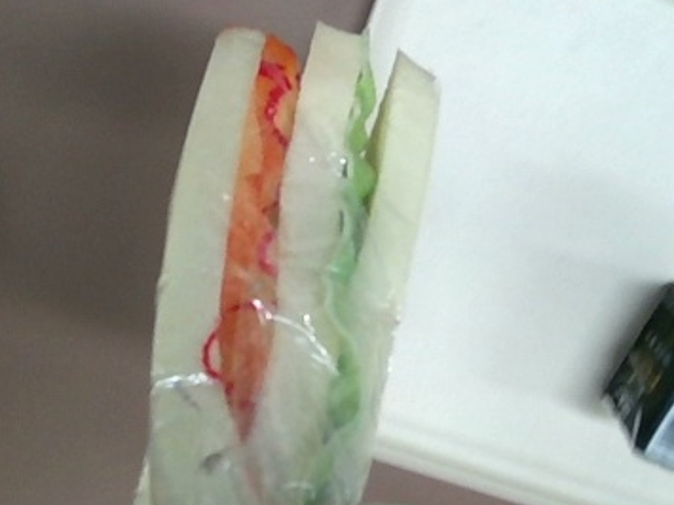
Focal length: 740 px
What distance is the sandwich seen at (285, 335) from the camera at? Measure in centimeters.
13.5

what is distance of the surface at (447, 198) to the camera
Measure in centimeters.
35.4

Guess how far the surface at (204, 31) is from the lens. Measure in centimeters.
33.5

